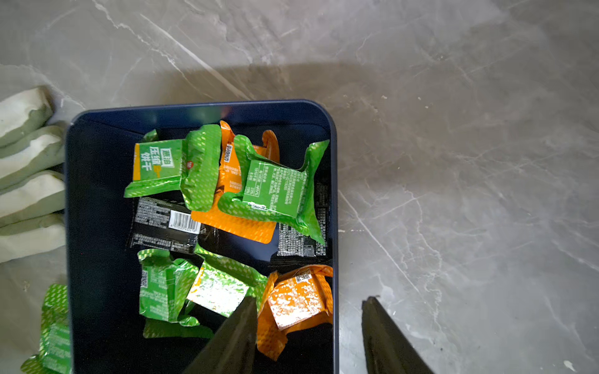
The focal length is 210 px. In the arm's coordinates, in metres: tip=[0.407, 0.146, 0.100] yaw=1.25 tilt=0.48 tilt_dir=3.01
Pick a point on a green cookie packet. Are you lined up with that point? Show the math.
Green cookie packet: at (227, 281)
Spot straight below the gripper: (312, 255)
Gap right in the picture ≈ -0.070 m
Gap up in the picture ≈ -0.022 m
Picture right, in the arm's axes = (cos(yaw), sin(yaw)) = (cos(1.25), sin(1.25)) = (0.315, 0.949)
Picture up, in the arm's axes = (-sin(yaw), cos(yaw)) = (-0.949, 0.315)
Move = gap right × picture right + gap up × picture up = -0.070 × (0.315, 0.949) + (-0.022) × (-0.949, 0.315) = (-0.001, -0.073) m
New position = tip + move = (0.407, 0.146) + (-0.001, -0.073) = (0.406, 0.073) m
Distance to move = √((-0.001)² + (-0.073)²) = 0.073 m
Lined up (within 0.02 m)? 0.073 ≥ 0.02, so no
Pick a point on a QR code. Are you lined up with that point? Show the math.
QR code: at (144, 273)
Spot straight below the gripper: (312, 255)
Gap right in the picture ≈ -0.146 m
Gap up in the picture ≈ -0.020 m
Picture right, in the arm's axes = (cos(yaw), sin(yaw)) = (cos(1.25), sin(1.25)) = (0.315, 0.949)
Picture up, in the arm's axes = (-sin(yaw), cos(yaw)) = (-0.949, 0.315)
Move = gap right × picture right + gap up × picture up = -0.146 × (0.315, 0.949) + (-0.020) × (-0.949, 0.315) = (-0.027, -0.145) m
New position = tip + move = (0.407, 0.146) + (-0.027, -0.145) = (0.380, 0.001) m
Distance to move = √((-0.027)² + (-0.145)²) = 0.147 m
Lined up (within 0.02 m)? 0.147 ≥ 0.02, so no
